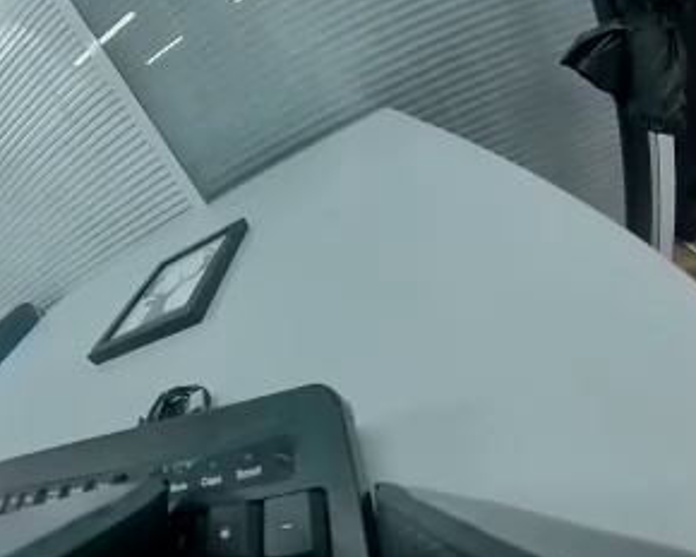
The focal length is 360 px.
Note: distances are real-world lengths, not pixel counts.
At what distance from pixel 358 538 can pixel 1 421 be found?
1.634ft

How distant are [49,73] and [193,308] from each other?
2.525ft

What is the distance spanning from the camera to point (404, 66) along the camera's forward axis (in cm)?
66.6

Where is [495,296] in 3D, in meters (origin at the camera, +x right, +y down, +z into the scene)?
(0.068, 0.008, 0.164)

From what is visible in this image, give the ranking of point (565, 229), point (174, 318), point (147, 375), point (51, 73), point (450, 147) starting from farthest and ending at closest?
point (51, 73) → point (450, 147) → point (174, 318) → point (147, 375) → point (565, 229)

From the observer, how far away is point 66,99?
0.60 m

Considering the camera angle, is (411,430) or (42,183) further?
(42,183)

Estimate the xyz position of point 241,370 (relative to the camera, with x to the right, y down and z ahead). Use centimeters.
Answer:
(-6.1, 5.4, 19.6)

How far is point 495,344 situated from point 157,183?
0.80 m

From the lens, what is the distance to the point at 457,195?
0.26m

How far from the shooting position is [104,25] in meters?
0.55

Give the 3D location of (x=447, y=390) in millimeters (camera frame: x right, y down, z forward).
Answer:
(39, 42, 134)

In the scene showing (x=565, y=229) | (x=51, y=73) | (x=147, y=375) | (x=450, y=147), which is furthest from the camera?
(x=51, y=73)

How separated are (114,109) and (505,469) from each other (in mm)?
874

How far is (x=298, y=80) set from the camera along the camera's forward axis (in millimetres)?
665

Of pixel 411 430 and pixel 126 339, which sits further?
pixel 126 339

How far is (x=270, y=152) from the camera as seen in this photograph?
2.401 ft

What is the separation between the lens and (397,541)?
0.272 feet

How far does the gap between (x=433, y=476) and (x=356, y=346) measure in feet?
0.26

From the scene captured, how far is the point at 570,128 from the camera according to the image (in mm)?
740

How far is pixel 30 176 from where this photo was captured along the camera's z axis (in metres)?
0.67

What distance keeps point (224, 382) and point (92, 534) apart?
5.41 inches

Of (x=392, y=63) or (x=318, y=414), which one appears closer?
(x=318, y=414)
